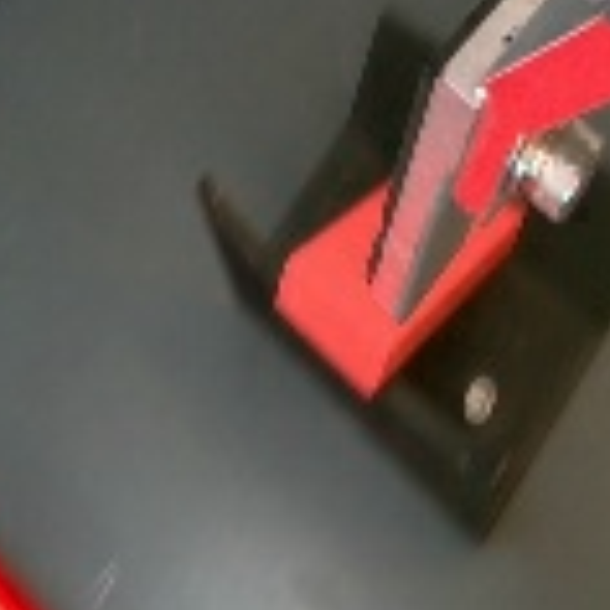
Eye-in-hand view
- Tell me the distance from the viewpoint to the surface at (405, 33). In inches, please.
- ~13.2 inches
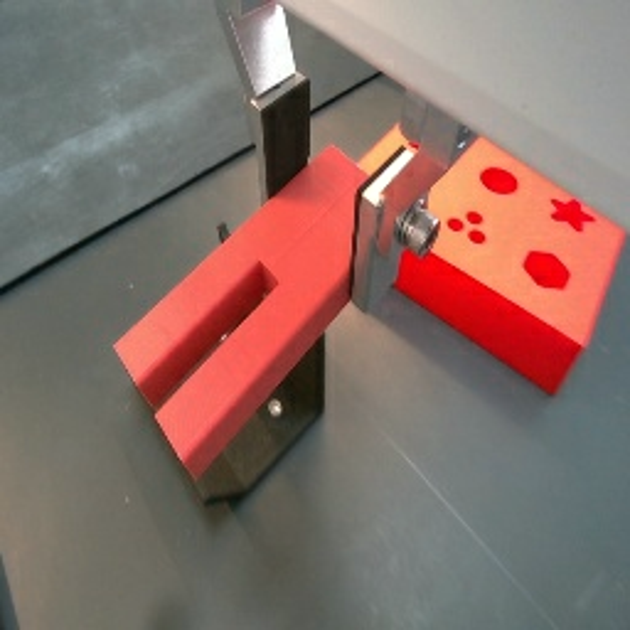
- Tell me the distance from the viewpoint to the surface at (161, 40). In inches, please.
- ~18.2 inches
